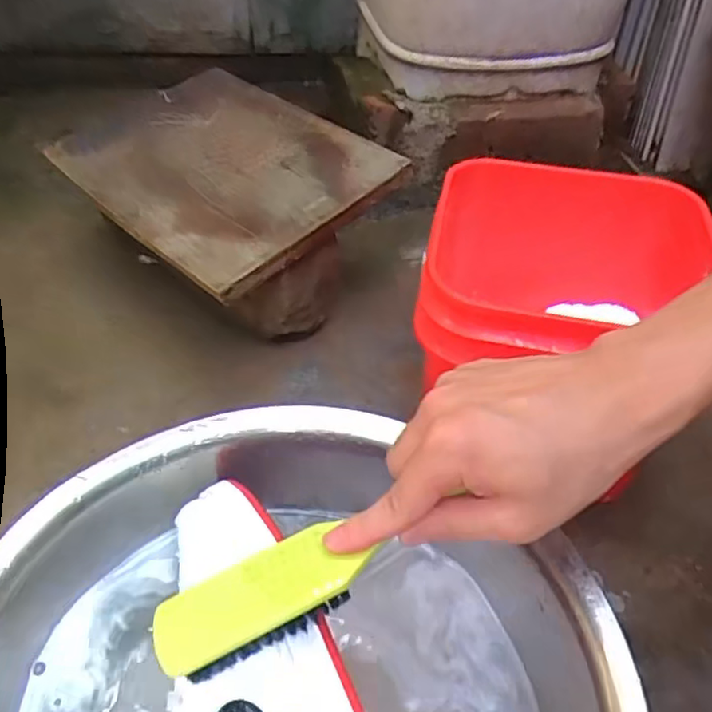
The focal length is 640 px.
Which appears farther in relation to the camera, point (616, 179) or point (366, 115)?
point (366, 115)

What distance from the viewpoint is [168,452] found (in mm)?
389

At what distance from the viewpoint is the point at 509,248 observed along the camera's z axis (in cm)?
60.1

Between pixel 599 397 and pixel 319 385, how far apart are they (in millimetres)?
360

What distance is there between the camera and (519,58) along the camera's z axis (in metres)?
0.789

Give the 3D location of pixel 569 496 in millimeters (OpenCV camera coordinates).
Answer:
(91, 60, 270)

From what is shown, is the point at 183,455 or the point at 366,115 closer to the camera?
the point at 183,455

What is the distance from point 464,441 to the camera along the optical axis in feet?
0.886

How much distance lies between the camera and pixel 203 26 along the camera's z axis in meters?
0.962

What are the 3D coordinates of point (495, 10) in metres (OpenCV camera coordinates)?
(0.164, -0.408, 0.751)

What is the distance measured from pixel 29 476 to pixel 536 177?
48.3 centimetres

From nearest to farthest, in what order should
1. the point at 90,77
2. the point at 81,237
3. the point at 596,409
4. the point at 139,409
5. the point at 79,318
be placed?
the point at 596,409 < the point at 139,409 < the point at 79,318 < the point at 81,237 < the point at 90,77

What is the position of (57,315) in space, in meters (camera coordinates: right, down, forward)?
(-0.314, -0.042, 0.669)

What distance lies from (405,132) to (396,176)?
241mm

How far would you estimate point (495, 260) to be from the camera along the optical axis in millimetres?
612

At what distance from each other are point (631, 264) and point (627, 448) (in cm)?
36.8

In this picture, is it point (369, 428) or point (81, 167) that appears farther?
point (81, 167)

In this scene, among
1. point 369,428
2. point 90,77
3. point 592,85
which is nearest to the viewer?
point 369,428

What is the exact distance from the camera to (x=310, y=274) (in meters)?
0.568

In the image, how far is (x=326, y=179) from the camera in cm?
57.0

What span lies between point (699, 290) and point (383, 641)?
25.7 cm

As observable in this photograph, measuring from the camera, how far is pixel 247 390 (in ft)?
2.007

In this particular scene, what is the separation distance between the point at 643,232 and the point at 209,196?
0.385 m
